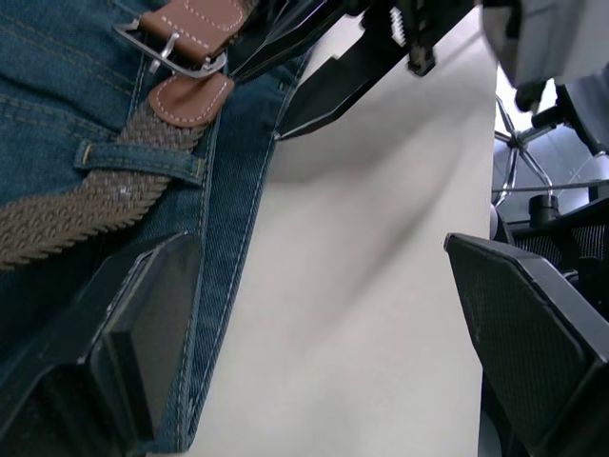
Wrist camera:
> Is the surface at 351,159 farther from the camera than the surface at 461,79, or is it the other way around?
Seen from the camera, of the surface at 351,159 and the surface at 461,79 the further one is the surface at 461,79.
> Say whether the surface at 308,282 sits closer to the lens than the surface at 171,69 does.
nope
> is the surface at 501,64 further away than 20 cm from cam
nope
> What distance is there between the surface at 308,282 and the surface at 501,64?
Between the surface at 308,282 and the surface at 501,64, the distance is 12.3 cm.
